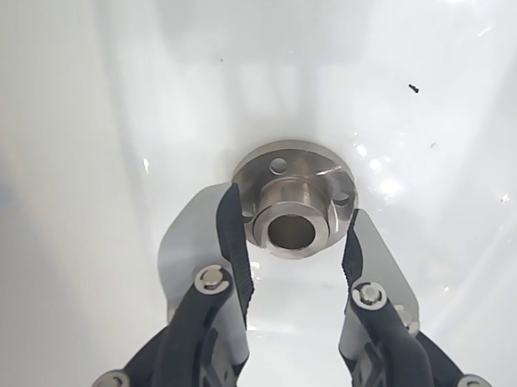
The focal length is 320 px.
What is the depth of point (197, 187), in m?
0.14
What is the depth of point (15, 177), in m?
0.14
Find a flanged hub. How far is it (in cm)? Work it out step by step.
Position in the image: (291, 194)
Edge pixels: (283, 140), (311, 255)
Apparent span = √((311 - 283)² + (255 - 140)²) = 118 px
Physical span ≈ 4.9 cm
Distance = focal length · physical span / apparent span = 320 · 4.9 / 118 = 13.3 cm
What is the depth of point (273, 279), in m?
0.17
